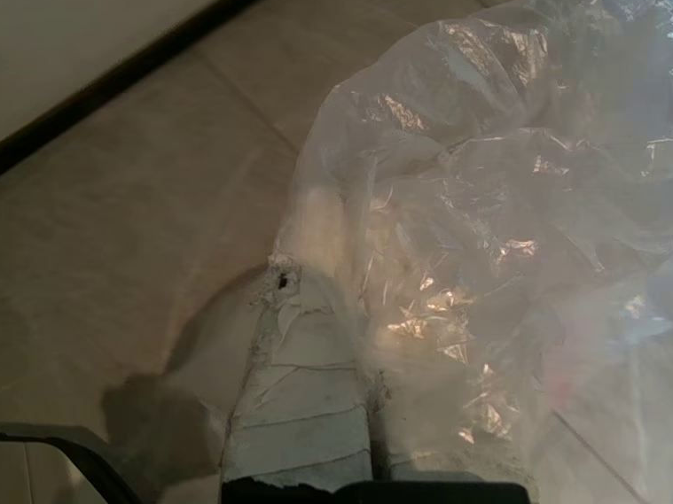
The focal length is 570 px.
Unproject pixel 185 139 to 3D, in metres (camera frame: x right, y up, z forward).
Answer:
(-0.226, 0.167, 0.826)

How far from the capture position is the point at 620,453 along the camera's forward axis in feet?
2.232

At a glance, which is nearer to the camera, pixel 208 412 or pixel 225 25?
pixel 208 412

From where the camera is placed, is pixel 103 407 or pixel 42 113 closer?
pixel 103 407

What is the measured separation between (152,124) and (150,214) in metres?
0.153

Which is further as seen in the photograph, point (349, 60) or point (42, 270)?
point (349, 60)

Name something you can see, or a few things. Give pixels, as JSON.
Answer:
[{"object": "bag", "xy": [504, 162]}]

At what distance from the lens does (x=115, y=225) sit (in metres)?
0.772

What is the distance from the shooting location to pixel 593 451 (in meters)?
0.680

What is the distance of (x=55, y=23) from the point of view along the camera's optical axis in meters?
0.687

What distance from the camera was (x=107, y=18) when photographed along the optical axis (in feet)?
2.453

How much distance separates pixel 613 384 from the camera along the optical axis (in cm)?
70.9

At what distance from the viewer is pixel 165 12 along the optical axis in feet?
2.787

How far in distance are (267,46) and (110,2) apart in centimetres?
25.2

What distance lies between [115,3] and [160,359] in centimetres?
48.2

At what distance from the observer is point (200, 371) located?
2.299 feet

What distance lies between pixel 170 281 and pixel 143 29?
1.311 feet

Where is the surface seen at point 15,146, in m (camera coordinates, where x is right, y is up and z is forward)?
(-0.483, 0.158, 0.811)
